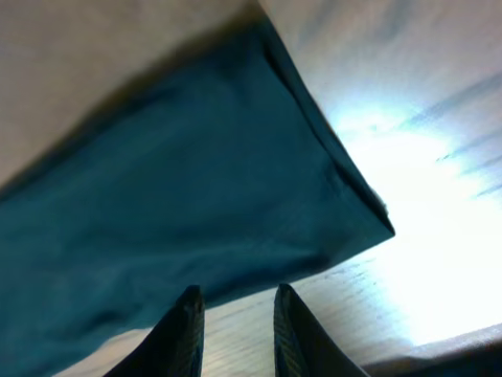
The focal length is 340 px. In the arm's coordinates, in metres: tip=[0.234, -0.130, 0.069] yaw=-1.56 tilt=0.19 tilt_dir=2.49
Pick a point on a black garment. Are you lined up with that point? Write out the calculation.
Black garment: pixel (211, 195)
Going straight down, the gripper lands at: (260, 166)
Gap right in the picture ~ -0.024 m
Gap up in the picture ~ -0.020 m
Picture right, in the arm's axes = (cos(yaw), sin(yaw)) = (cos(-1.56), sin(-1.56)) = (0.011, -1.000)
Picture up, in the arm's axes = (-sin(yaw), cos(yaw)) = (1.000, 0.011)
Move = gap right * picture right + gap up * picture up = -0.024 * (0.011, -1.000) + (-0.020) * (1.000, 0.011) = (-0.020, 0.024) m
Goal = tip + move = (0.234, -0.130) + (-0.020, 0.024) = (0.214, -0.106) m
Length of the move = sqrt((-0.020)**2 + 0.024**2) = 0.031 m
Lined up (within 0.02 m)? 0.031 >= 0.02, so no
